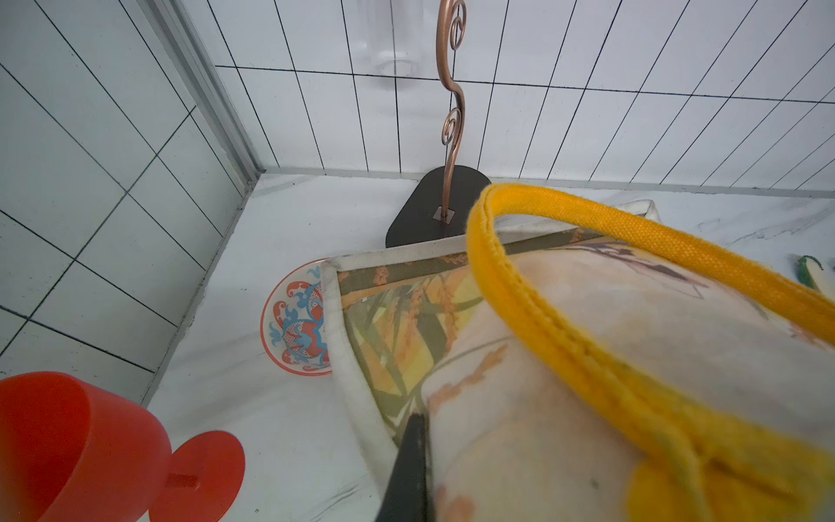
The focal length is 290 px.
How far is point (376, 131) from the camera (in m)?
0.445
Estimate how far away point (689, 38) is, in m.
0.354
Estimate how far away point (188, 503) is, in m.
0.243
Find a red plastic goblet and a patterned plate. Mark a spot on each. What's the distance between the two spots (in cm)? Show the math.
Red plastic goblet: at (88, 463), depth ≈ 13.3 cm
Patterned plate: at (291, 316), depth ≈ 30.5 cm
Gap across the image ≈ 3.3 cm
Depth gap = 30.5 - 13.3 = 17.2 cm
Total distance = sqrt(gap across the image^2 + depth gap^2) = sqrt(3.3^2 + 17.2^2) = 17.5 cm
